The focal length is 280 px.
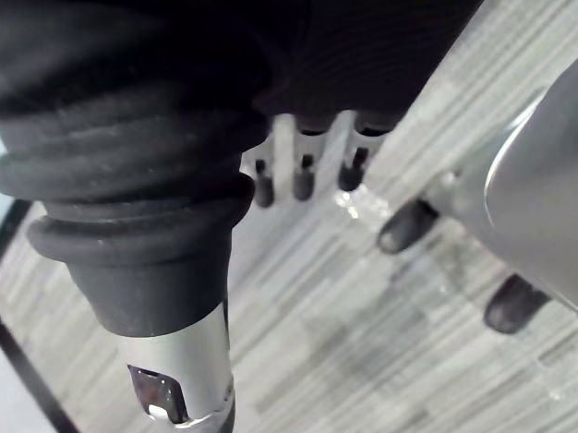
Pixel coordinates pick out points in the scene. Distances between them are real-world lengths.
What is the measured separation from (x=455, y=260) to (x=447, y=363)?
212mm

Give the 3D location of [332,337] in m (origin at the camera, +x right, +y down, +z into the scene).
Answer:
(0.101, 0.280, 0.635)

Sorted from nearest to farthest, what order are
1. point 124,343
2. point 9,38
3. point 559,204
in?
point 9,38 → point 124,343 → point 559,204

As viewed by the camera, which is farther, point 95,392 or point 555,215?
point 95,392

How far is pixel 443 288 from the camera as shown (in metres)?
0.57

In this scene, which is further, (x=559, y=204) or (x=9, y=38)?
(x=559, y=204)

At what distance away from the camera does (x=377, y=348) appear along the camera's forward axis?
0.61m

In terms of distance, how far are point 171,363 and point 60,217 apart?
0.150 feet

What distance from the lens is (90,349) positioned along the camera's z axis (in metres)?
0.87

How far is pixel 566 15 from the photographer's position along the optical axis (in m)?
0.52

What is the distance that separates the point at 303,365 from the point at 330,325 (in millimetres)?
122

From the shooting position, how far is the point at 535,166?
15.3 cm

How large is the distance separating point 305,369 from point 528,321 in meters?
0.46

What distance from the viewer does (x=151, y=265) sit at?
0.06 metres

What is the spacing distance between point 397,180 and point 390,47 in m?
0.56

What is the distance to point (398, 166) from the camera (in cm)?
59.9

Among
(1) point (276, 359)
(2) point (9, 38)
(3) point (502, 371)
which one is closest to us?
(2) point (9, 38)

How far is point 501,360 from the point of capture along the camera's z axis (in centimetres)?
54.1

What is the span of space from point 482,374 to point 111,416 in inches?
41.27

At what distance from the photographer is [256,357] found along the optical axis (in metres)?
0.69

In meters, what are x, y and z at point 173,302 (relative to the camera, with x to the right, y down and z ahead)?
(-0.029, 0.021, 0.067)

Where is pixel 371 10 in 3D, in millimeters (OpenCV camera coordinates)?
(20, -49, 69)

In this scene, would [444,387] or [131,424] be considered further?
[131,424]
